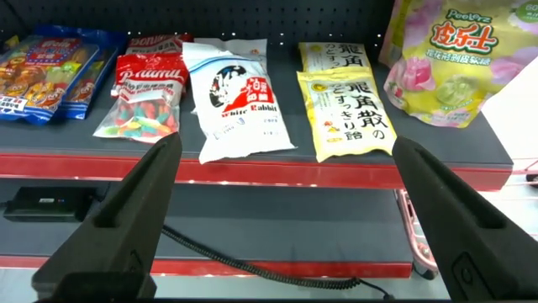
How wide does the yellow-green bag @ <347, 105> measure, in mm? around 105 mm
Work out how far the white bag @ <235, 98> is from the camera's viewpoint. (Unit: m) around 0.347 m
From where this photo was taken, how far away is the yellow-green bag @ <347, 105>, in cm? around 36.7 cm
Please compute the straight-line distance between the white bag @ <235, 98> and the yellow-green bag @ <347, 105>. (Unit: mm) around 147 mm
